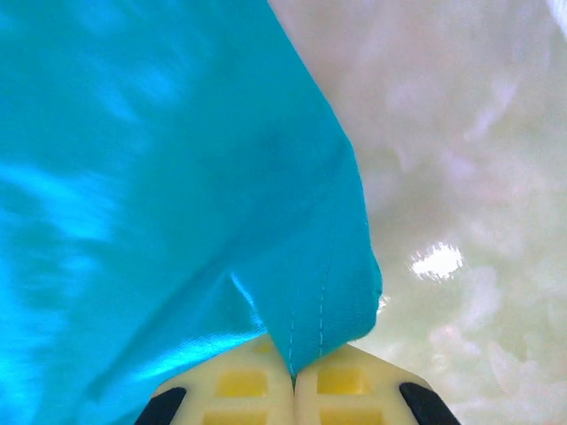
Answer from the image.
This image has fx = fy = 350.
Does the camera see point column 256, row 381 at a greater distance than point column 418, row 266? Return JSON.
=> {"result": false}
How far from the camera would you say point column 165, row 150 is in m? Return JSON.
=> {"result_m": 0.126}
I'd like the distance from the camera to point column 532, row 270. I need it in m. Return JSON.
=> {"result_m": 0.123}
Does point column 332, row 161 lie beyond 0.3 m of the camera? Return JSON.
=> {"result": false}
